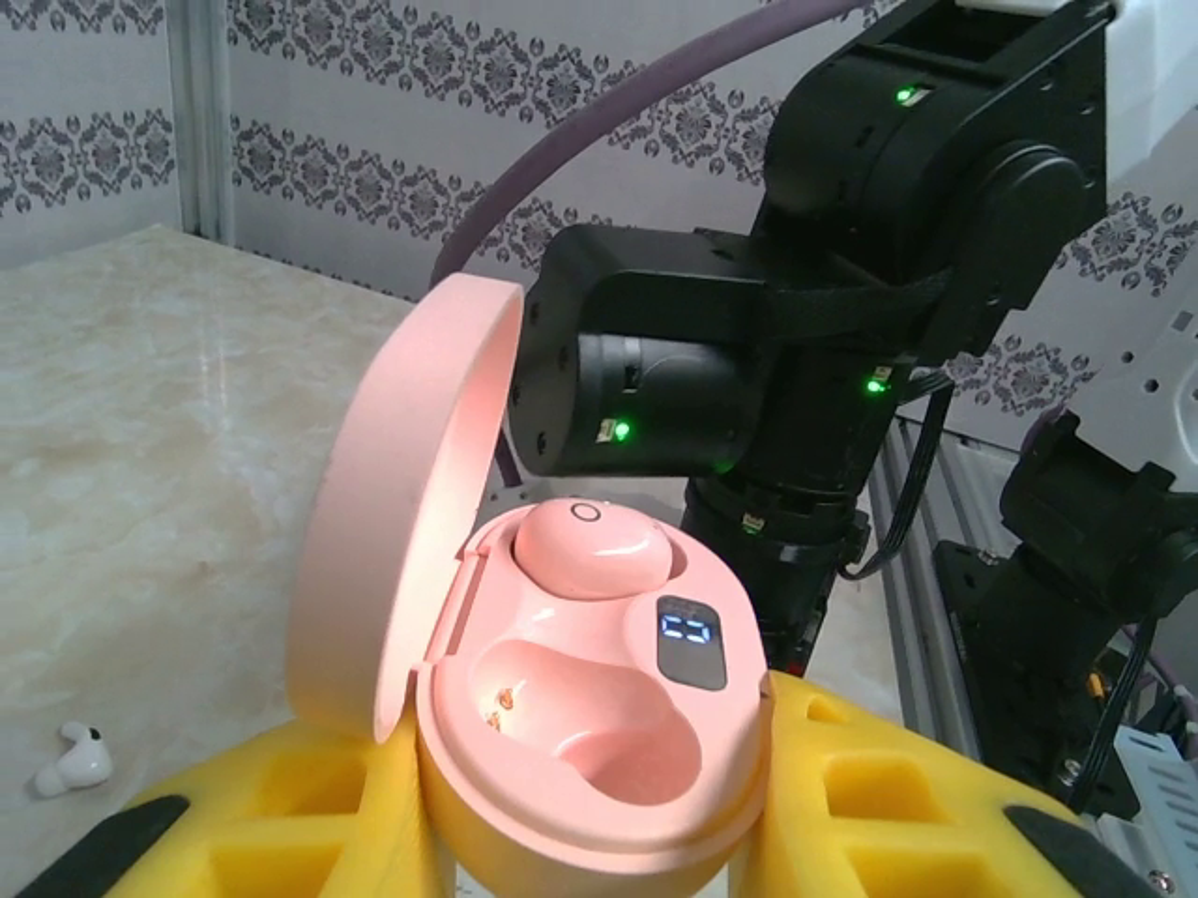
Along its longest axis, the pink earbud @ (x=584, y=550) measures 0.8 in.
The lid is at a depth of 2.3 in.
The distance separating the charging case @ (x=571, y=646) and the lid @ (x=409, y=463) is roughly 1.4 in.
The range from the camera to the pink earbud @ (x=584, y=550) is 3.7 in.
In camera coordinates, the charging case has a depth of 3.3 in.
